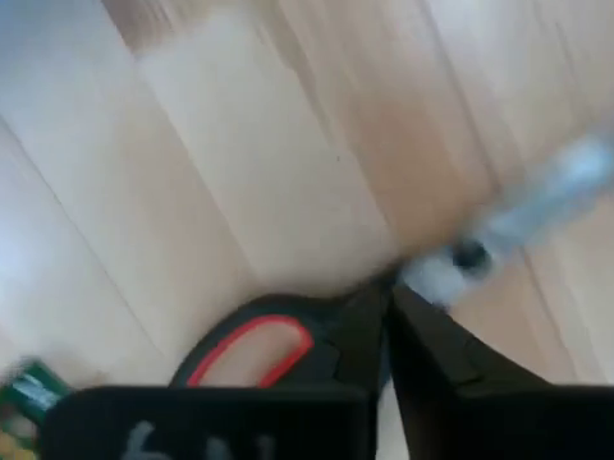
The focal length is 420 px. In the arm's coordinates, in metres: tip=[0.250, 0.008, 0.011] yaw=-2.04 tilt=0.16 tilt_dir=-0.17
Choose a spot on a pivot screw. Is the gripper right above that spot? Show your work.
Pivot screw: pixel (468, 257)
Where the gripper would land: (381, 272)
Gap right in the picture ~ 0.028 m
Gap up in the picture ~ 0.005 m
Picture right, in the arm's axes = (cos(yaw), sin(yaw)) = (cos(-2.04), sin(-2.04)) = (-0.452, -0.892)
Picture up, in the arm's axes = (-sin(yaw), cos(yaw)) = (0.892, -0.452)
Move = gap right * picture right + gap up * picture up = 0.028 * (-0.452, -0.892) + 0.005 * (0.892, -0.452) = (-0.008, -0.027) m
Goal = tip + move = (0.250, 0.008) + (-0.008, -0.027) = (0.242, -0.019) m
Distance to move = sqrt((-0.008)**2 + (-0.027)**2) = 0.028 m
Lined up (within 0.02 m)? 0.028 >= 0.02, so no
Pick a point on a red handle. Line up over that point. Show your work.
Red handle: pixel (244, 352)
Where the gripper would land: (381, 272)
Gap right in the picture ~ -0.047 m
Gap up in the picture ~ -0.029 m
Picture right, in the arm's axes = (cos(yaw), sin(yaw)) = (cos(-2.04), sin(-2.04)) = (-0.452, -0.892)
Picture up, in the arm's axes = (-sin(yaw), cos(yaw)) = (0.892, -0.452)
Move = gap right * picture right + gap up * picture up = -0.047 * (-0.452, -0.892) + (-0.029) * (0.892, -0.452) = (-0.005, 0.055) m
Goal = tip + move = (0.250, 0.008) + (-0.005, 0.055) = (0.245, 0.063) m
Distance to move = sqrt((-0.005)**2 + 0.055**2) = 0.055 m
Lined up before the move (within 0.02 m)? 0.055 >= 0.02, so no
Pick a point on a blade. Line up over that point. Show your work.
Blade: pixel (596, 168)
Where the gripper would land: (381, 272)
Gap right in the picture ~ 0.065 m
Gap up in the picture ~ 0.034 m
Picture right, in the arm's axes = (cos(yaw), sin(yaw)) = (cos(-2.04), sin(-2.04)) = (-0.452, -0.892)
Picture up, in the arm's axes = (-sin(yaw), cos(yaw)) = (0.892, -0.452)
Move = gap right * picture right + gap up * picture up = 0.065 * (-0.452, -0.892) + 0.034 * (0.892, -0.452) = (0.001, -0.073) m
Goal = tip + move = (0.250, 0.008) + (0.001, -0.073) = (0.251, -0.065) m
Distance to move = sqrt(0.001**2 + (-0.073)**2) = 0.073 m
Lined up before the move (within 0.02 m)? 0.073 >= 0.02, so no
